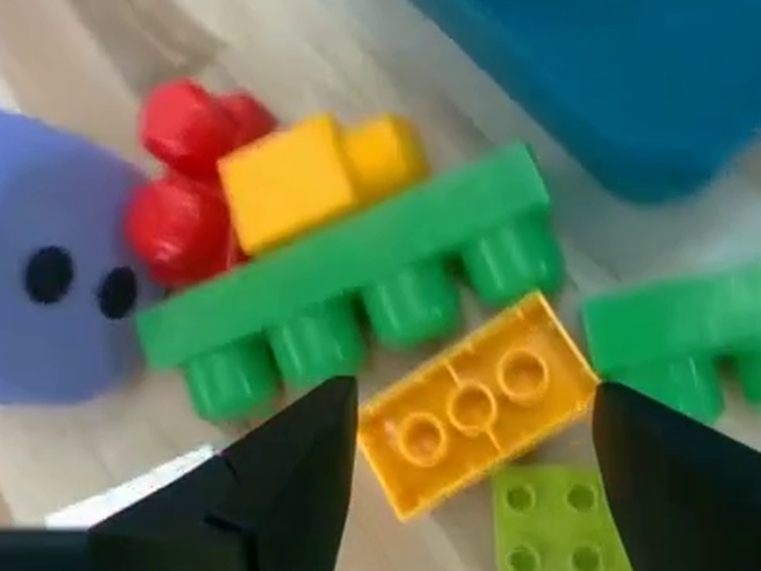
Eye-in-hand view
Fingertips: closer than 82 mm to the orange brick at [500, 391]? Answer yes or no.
Yes

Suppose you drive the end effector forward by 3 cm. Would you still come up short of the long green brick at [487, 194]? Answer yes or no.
Yes

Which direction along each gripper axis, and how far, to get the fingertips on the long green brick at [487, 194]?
Right: 8 mm / up: 23 mm / forward: 69 mm

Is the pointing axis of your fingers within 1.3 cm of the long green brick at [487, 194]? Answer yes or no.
No

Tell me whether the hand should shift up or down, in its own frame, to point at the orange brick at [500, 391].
Down

